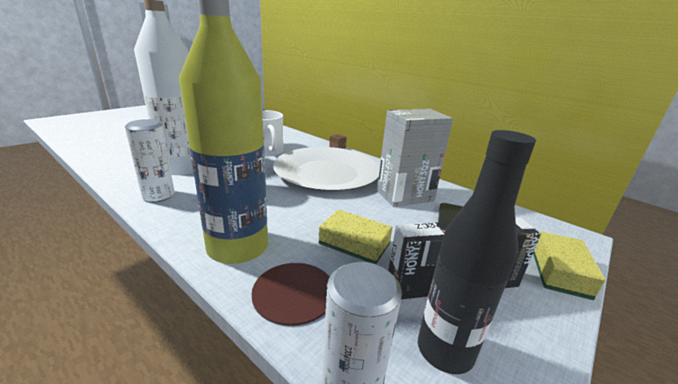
### From the camera, how far is the point at [168, 45] (cm)? Roughly is fine. Tell me briefly.
The depth is 57 cm.

### Identify the one closer to the camera: the block @ [337, 142] or the box @ [412, 155]. Tell me briefly.
Going with the box.

### Say the depth of the plate @ [326, 168]. Answer in cm. Roughly is fine. Tell me briefly.
Depth: 74 cm.

### How far off is the box @ [412, 155] from the point at [168, 45] (cm)? Roughly is fine. Tell me briefly.
My estimate is 47 cm.

